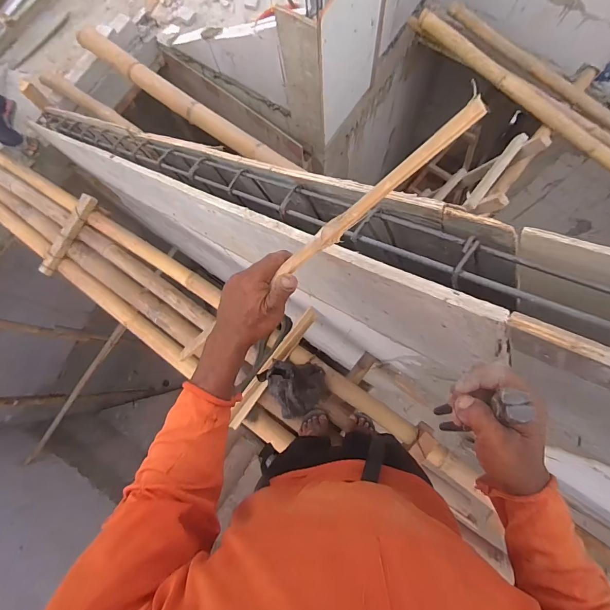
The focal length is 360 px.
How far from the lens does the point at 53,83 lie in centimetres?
171.4

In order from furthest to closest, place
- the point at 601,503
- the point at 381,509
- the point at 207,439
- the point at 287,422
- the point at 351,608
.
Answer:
1. the point at 601,503
2. the point at 287,422
3. the point at 207,439
4. the point at 381,509
5. the point at 351,608

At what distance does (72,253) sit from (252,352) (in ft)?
3.02

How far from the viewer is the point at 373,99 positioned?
2151mm

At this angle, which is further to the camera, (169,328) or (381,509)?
(169,328)

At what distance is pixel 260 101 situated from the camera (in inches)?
74.93

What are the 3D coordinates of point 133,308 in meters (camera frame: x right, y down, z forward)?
(-0.705, 0.014, 1.504)

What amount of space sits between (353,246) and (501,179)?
4.609ft

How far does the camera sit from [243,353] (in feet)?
1.39

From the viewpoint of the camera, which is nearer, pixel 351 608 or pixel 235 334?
pixel 351 608

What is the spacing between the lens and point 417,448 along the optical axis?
3.953 ft

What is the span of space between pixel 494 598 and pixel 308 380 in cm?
92.2

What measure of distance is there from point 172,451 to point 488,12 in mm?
2261

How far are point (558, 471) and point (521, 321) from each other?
5.439ft

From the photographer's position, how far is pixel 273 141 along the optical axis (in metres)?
2.01

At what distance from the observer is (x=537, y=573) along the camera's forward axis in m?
0.33

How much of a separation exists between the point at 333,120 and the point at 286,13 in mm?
557

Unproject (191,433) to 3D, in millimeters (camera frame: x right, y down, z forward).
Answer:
(-121, 137, 388)

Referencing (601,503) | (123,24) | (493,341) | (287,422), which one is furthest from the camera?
(123,24)

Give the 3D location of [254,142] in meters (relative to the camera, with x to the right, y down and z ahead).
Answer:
(-0.226, -0.724, 1.627)

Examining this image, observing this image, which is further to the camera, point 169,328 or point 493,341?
point 169,328

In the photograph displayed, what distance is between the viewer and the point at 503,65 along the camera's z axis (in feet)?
5.40

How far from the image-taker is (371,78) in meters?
1.86
